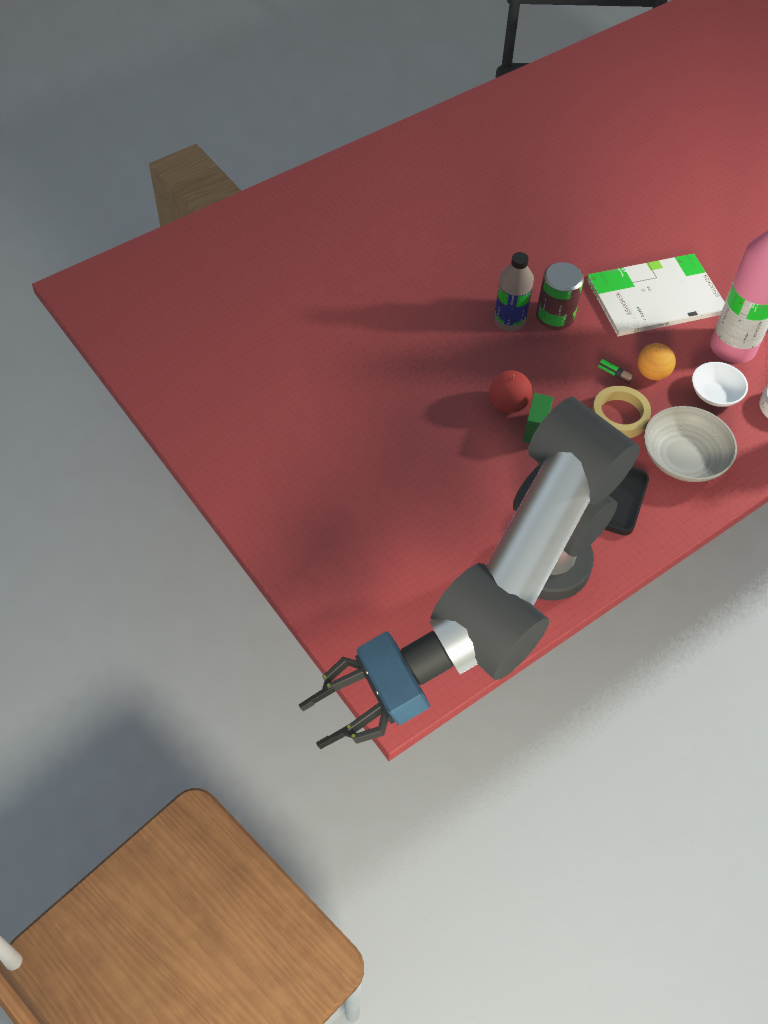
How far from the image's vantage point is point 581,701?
2.542 metres

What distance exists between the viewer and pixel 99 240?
3.330 m

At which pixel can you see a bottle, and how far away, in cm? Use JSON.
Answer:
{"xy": [514, 294], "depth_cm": 204.1}

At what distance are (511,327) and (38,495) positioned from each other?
1.350m

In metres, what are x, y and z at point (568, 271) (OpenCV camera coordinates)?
(0.339, -0.442, 2.058)

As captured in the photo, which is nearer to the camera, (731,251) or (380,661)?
(380,661)

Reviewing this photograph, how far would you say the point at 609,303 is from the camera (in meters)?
2.150

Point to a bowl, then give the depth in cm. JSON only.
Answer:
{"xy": [719, 384], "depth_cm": 205.5}

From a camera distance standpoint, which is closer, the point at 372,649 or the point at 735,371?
the point at 372,649

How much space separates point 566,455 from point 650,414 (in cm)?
50.5

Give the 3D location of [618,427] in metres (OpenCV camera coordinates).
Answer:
(0.412, -0.149, 1.967)

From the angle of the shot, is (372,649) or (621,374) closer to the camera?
(372,649)

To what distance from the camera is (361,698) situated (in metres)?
1.694

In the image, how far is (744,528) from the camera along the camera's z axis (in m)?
2.817

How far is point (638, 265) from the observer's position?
221.0cm

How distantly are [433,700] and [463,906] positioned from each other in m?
0.789

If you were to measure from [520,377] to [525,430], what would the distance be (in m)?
0.097

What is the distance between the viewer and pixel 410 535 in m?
1.859

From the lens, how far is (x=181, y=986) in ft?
5.756
